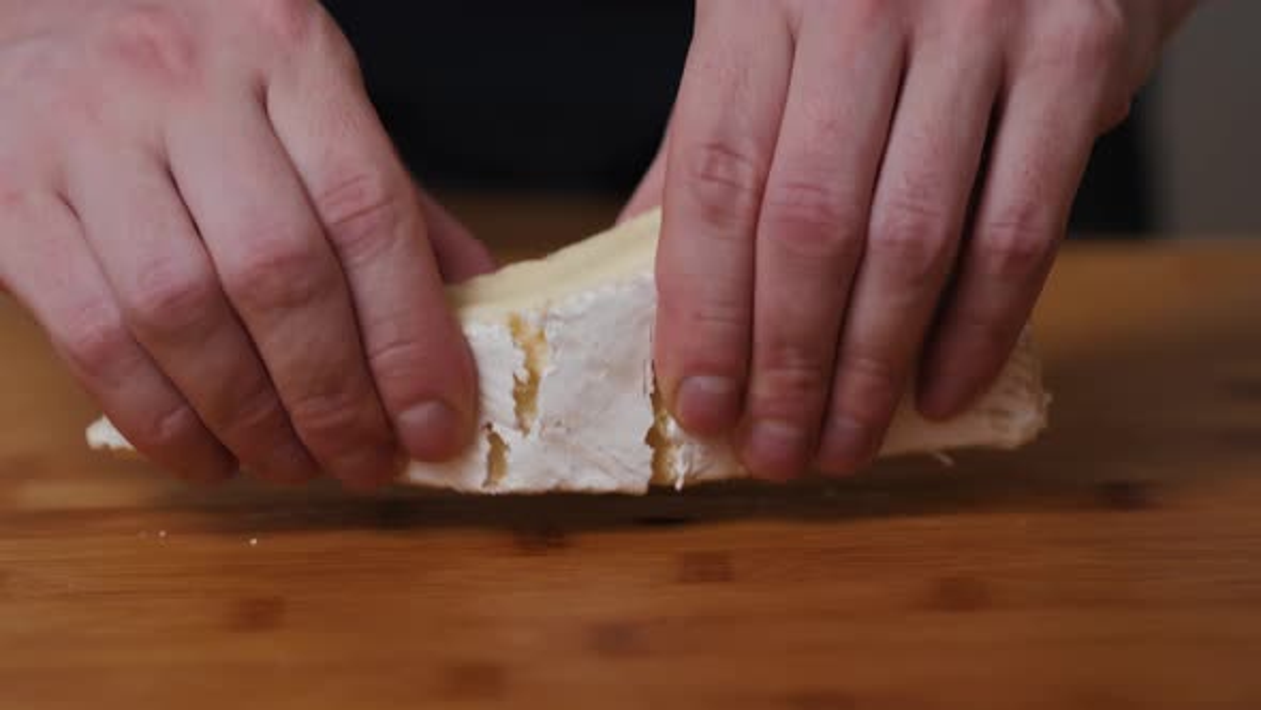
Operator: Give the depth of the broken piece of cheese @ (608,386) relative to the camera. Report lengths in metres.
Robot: About 0.399 m.
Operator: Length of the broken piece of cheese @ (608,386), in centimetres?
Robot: close to 16.5 cm
